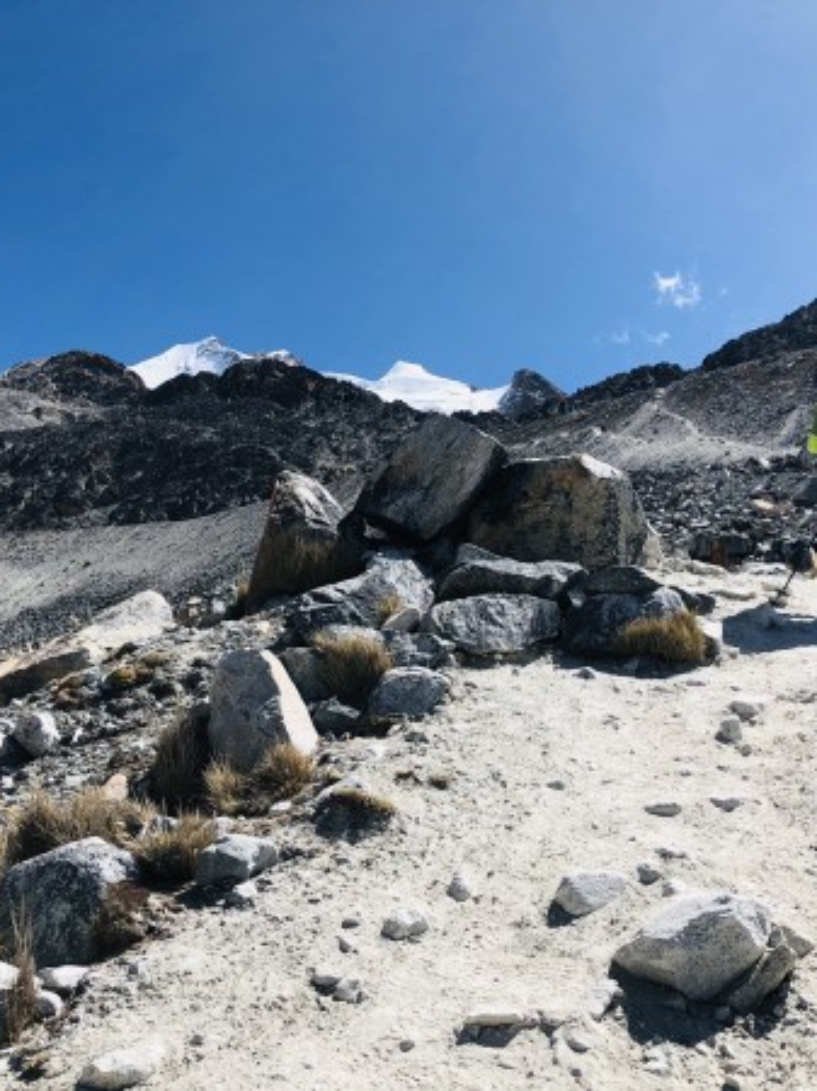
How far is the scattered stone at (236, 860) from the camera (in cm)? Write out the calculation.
Endpoints: (193, 879), (279, 850)
True size ≈ 38.8 cm
Size in pixels = √((279 - 193)² + (879 - 850)²) = 91 px
Focal length ≈ 940 px
Depth = focal length × true size / size in pixels = 940 × 38.8 / 91 = 400.8 cm
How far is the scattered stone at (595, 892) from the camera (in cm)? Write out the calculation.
Endpoints: (555, 906), (622, 875)
True size ≈ 28.4 cm
Size in pixels = √((622 - 555)² + (906 - 875)²) = 74 px
Depth = focal length × true size / size in pixels = 940 × 28.4 / 74 = 360.8 cm
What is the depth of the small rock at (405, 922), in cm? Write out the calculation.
Endpoints: (381, 924), (429, 924)
True size ≈ 18.3 cm
Size in pixels = 429 - 381 = 48 px
Depth = focal length × true size / size in pixels = 940 × 18.3 / 48 = 358.4 cm
